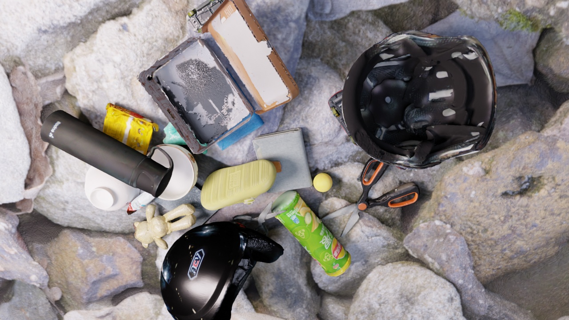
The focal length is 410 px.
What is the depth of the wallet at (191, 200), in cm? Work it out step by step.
Opposite edges: (159, 209), (199, 184)
True size ~ 10.4 cm
Size in pixels = sqrt((199 - 159)**2 + (209 - 184)**2) = 47 px
Distance from the camera = focal length * true size / size in pixels = 410 * 10.4 / 47 = 90.7 cm
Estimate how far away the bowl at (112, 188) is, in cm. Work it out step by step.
Opposite edges: (87, 170), (138, 195)
True size ~ 12.0 cm
Size in pixels = sqrt((138 - 87)**2 + (195 - 170)**2) = 57 px
Distance from the camera = focal length * true size / size in pixels = 410 * 12.0 / 57 = 86.3 cm
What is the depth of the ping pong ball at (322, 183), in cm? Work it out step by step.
Opposite edges: (312, 182), (332, 182)
True size ~ 4.3 cm
Size in pixels = 332 - 312 = 20 px
Distance from the camera = focal length * true size / size in pixels = 410 * 4.3 / 20 = 88.2 cm
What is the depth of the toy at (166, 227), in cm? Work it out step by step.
Opposite edges: (133, 224), (194, 224)
True size ~ 13.3 cm
Size in pixels = 194 - 133 = 61 px
Distance from the camera = focal length * true size / size in pixels = 410 * 13.3 / 61 = 89.4 cm
